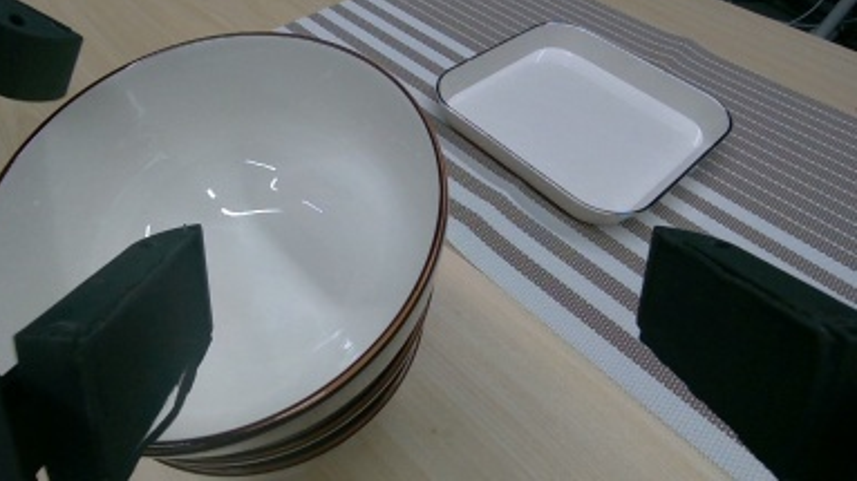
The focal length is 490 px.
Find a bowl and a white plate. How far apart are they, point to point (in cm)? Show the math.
Bowl: at (249, 135), depth ≈ 16.3 cm
White plate: at (585, 117), depth ≈ 32.7 cm
Difference across the image ≈ 18.5 cm
Depth difference = 32.7 - 16.3 = 16.4 cm
Distance = √(difference across the image² + depth difference²) = √(18.5² + 16.4²) = 24.7 cm
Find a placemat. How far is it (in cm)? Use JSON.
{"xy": [766, 195], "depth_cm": 29.1}
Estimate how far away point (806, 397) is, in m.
0.060
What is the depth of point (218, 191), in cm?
16.7
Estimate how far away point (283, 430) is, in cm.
9.5
